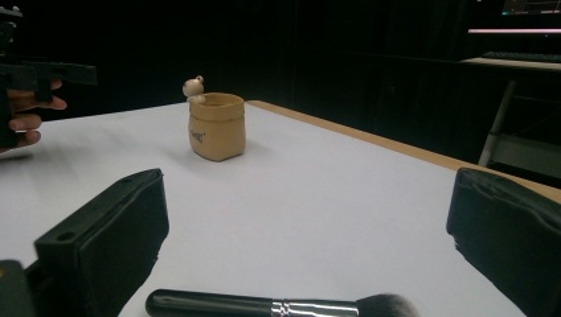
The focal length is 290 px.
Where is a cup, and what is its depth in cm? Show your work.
Position in the image: (217, 124)
Edges: (189, 121), (243, 114)
Size in pixels = sqrt((243 - 189)**2 + (121 - 114)**2) = 54 px
Real size ~ 7.3 cm
Distance = focal length * real size / size in pixels = 290 * 7.3 / 54 = 39.2 cm
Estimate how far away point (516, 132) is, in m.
1.48
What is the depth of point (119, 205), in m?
0.06
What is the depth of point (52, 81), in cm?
35.7
